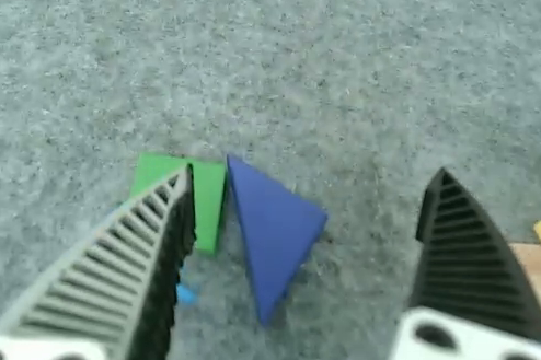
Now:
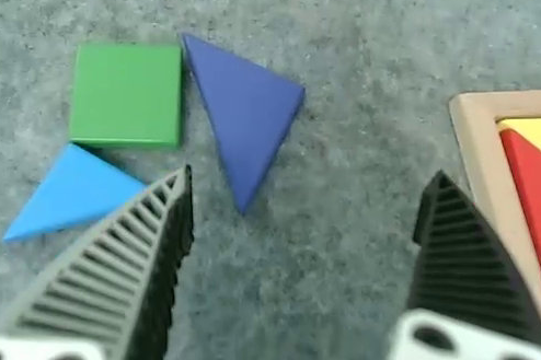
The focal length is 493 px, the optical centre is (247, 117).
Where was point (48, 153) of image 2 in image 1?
hidden
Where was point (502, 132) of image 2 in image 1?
hidden
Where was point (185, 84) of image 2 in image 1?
[225, 199]
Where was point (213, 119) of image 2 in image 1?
[246, 233]
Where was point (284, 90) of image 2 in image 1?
[308, 212]
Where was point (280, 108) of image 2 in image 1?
[305, 231]
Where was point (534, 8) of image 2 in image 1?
[527, 164]
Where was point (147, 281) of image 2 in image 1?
on the gripper
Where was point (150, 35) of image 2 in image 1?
[199, 150]
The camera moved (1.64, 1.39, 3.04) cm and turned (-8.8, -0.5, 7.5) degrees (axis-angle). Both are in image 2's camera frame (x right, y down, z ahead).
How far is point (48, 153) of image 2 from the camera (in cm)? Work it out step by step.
In image 1: hidden, so can't triangulate
Depth ≈ 16.0 cm
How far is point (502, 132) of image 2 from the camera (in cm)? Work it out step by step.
In image 1: hidden, so can't triangulate
Depth ≈ 17.4 cm
